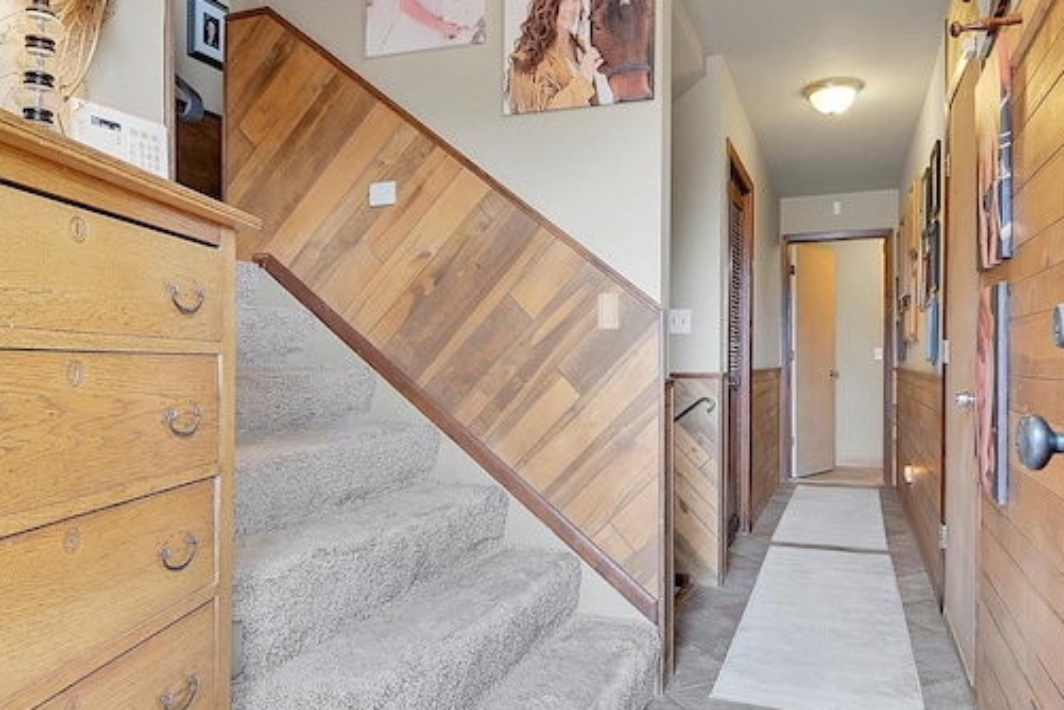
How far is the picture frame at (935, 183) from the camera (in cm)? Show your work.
Edge pixels: (935, 142), (934, 217)
Actual size ≈ 34.7 cm
Apparent size = √((935 − 934)² + (217 − 142)²) = 75 px
Focal length ≈ 740 px
Distance from the camera = focal length × actual size / apparent size = 740 × 34.7 / 75 = 342.4 cm
